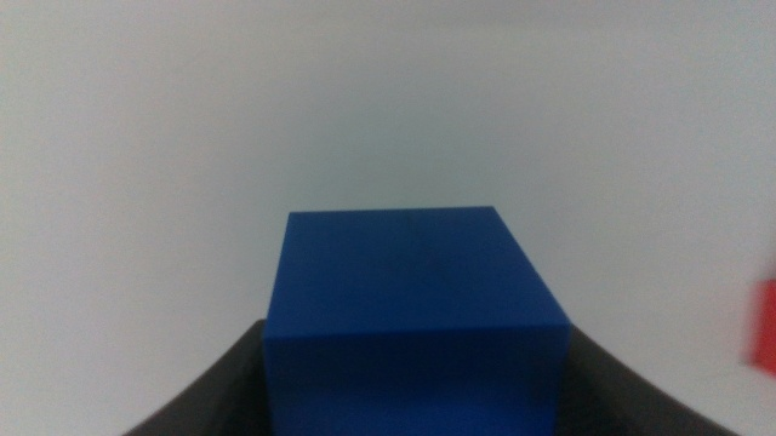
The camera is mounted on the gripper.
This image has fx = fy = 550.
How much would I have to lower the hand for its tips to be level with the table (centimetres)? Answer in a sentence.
The drop is 14.5 cm.
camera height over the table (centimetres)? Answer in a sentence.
It's 25.5 cm up.
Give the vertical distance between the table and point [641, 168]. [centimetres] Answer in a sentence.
It's 0.0 cm up.
